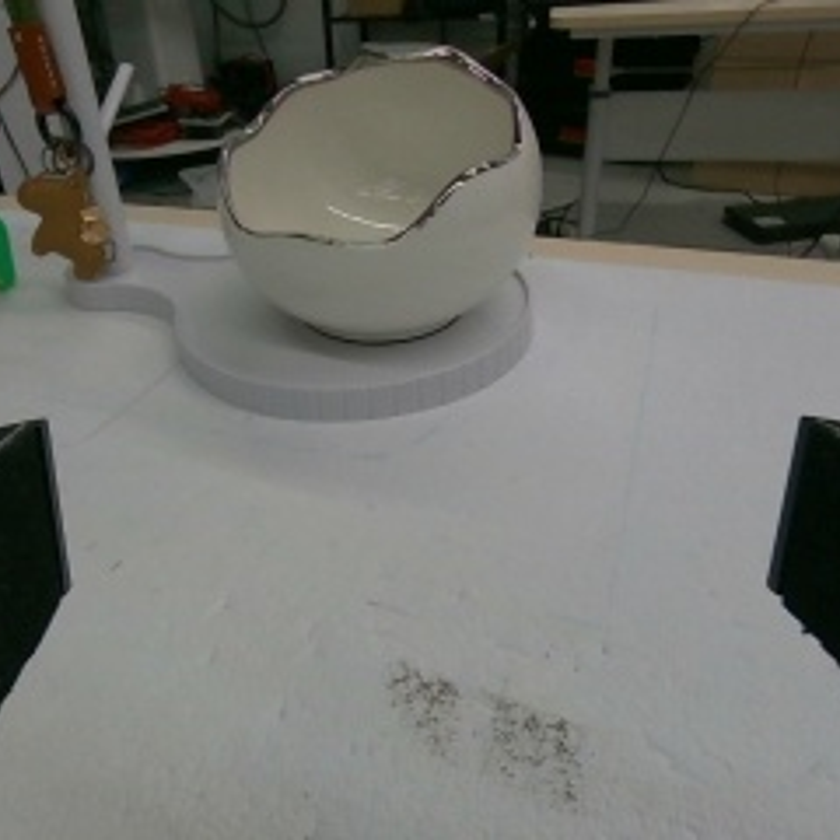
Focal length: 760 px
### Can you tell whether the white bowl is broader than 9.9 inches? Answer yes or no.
no

